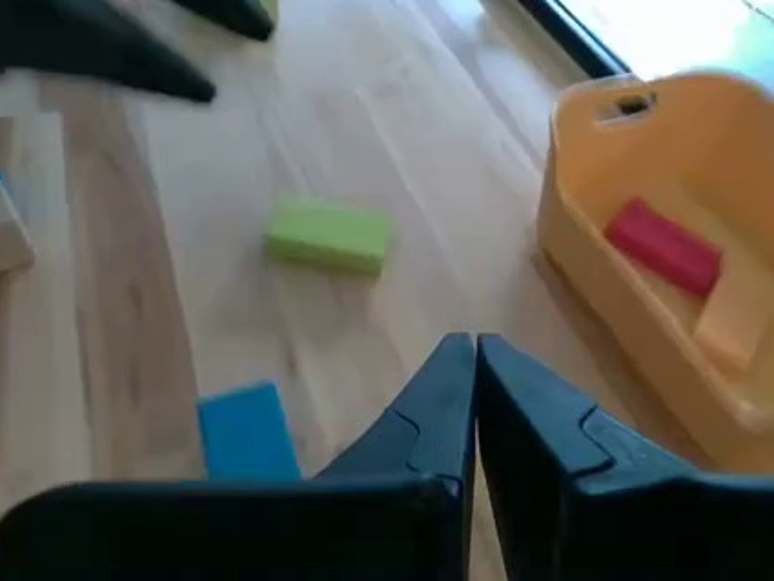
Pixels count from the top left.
Question: If a tape measure were stretched from the red block at x=641, y=234 to the green block at x=334, y=235, which way would it unroll in the image, left or right?
Answer: left

Question: Which of the blue block at x=250, y=452 or the red block at x=641, y=234 would a wiper moving downward from the image's top border reach sooner?
Answer: the red block

Question: Suppose I rotate this shot 90° counterclockwise to make it portrait. Will the red block at x=641, y=234 sit higher or lower in the frame than the green block at x=334, y=235?
Answer: higher

Question: Counting pixel rows from the top of the image, which of the green block at x=334, y=235 or the blue block at x=250, y=452 has the higher row index?
Answer: the blue block

Question: To set a cup down right next to the blue block at x=250, y=452, which side of the image should it go on, left or right?
Answer: left

